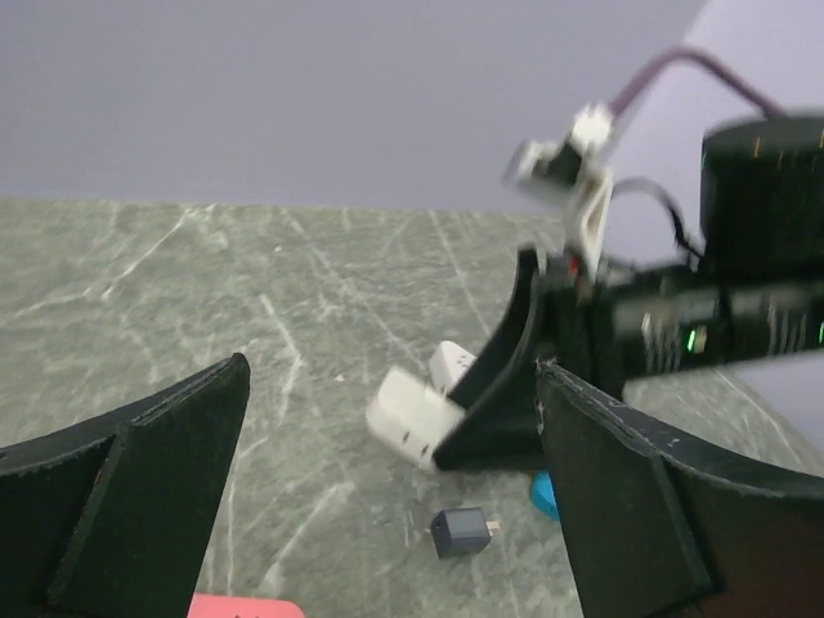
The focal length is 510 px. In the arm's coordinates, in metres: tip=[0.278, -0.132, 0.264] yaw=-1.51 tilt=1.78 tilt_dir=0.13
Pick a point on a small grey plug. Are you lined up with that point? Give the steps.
Small grey plug: pixel (458, 531)
Where the gripper would land if lowered vertically: below the image
Error right in the image ≈ 0.119 m
Error up in the image ≈ 0.086 m
Image right, in the arm's axes = (cos(yaw), sin(yaw)) = (cos(-1.51), sin(-1.51)) = (0.061, -0.998)
Image up, in the arm's axes = (-sin(yaw), cos(yaw)) = (0.998, 0.061)
Move = error right × image right + error up × image up = 0.119 × (0.061, -0.998) + 0.086 × (0.998, 0.061) = (0.093, -0.114) m
Goal = tip + move = (0.278, -0.132) + (0.093, -0.114) = (0.371, -0.246) m
Distance to move = √(0.093² + (-0.114)²) = 0.147 m
Lined up (within 0.02 m)? 0.147 ≥ 0.02, so no
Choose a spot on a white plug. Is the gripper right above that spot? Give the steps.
White plug: pixel (410, 417)
Where the gripper would land if lowered vertically: below the image
Error right in the image ≈ 0.041 m
Error up in the image ≈ 0.075 m
Image right, in the arm's axes = (cos(yaw), sin(yaw)) = (cos(-1.51), sin(-1.51)) = (0.061, -0.998)
Image up, in the arm's axes = (-sin(yaw), cos(yaw)) = (0.998, 0.061)
Move = error right × image right + error up × image up = 0.041 × (0.061, -0.998) + 0.075 × (0.998, 0.061) = (0.077, -0.036) m
Goal = tip + move = (0.278, -0.132) + (0.077, -0.036) = (0.355, -0.168) m
Distance to move = √(0.077² + (-0.036)²) = 0.085 m
Lined up (within 0.02 m)? 0.085 ≥ 0.02, so no
